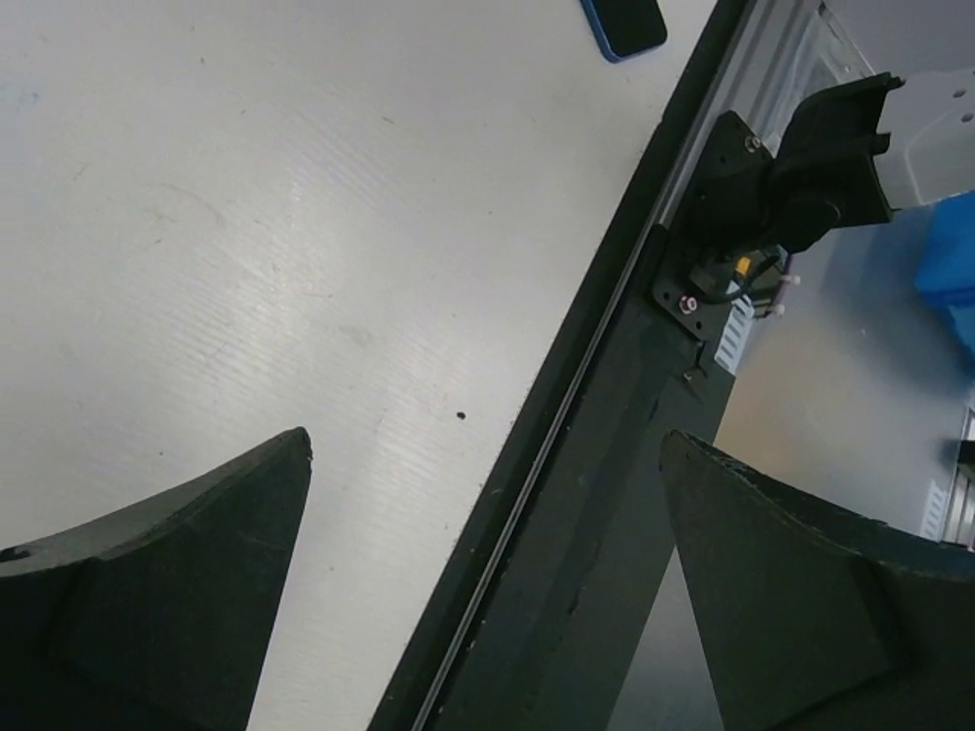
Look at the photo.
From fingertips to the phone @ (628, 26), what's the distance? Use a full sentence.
Measured at the fingertips, my distance to the phone @ (628, 26) is 423 millimetres.
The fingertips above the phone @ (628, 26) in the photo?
No.
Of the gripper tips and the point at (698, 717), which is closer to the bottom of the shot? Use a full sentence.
The point at (698, 717) is closer to the bottom edge than the gripper tips.
